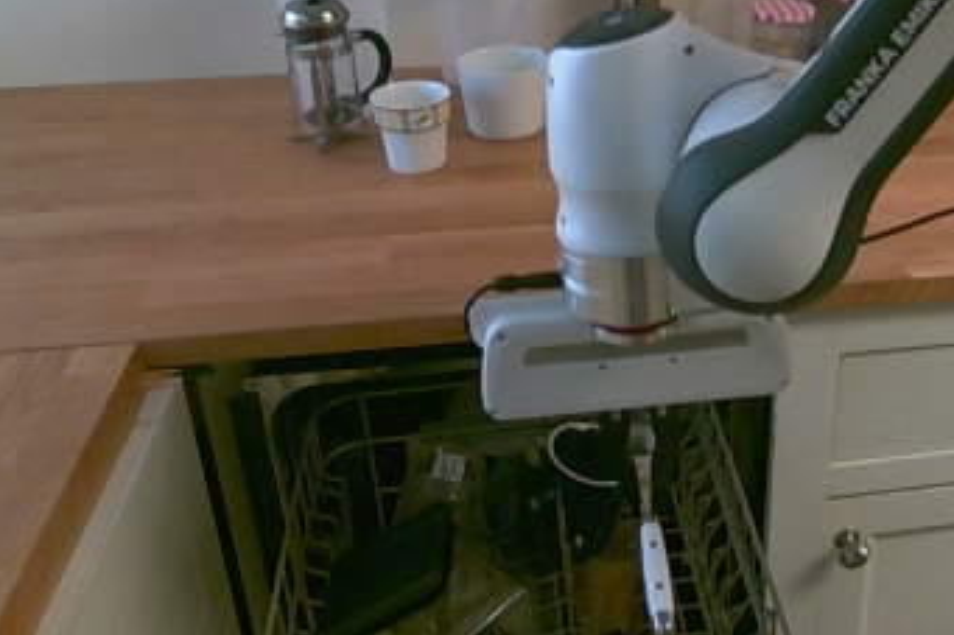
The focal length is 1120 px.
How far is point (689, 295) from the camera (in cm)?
67.3
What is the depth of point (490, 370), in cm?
70.5
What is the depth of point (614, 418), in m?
0.74
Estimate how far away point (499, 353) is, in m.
0.70
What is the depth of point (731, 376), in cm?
72.2
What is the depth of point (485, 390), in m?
0.71
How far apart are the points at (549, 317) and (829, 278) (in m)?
0.21
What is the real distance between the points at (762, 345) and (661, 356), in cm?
6.4
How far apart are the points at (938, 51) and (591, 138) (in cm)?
20.1
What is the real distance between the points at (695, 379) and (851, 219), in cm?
22.0
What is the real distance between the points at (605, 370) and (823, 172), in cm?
24.6
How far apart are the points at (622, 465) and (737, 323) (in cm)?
13.2
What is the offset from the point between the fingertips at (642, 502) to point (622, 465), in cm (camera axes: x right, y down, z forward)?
-1.3, -3.2, -2.8
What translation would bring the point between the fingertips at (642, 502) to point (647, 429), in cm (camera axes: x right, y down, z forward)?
0.4, -5.9, -3.8
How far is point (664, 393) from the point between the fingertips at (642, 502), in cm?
10.5
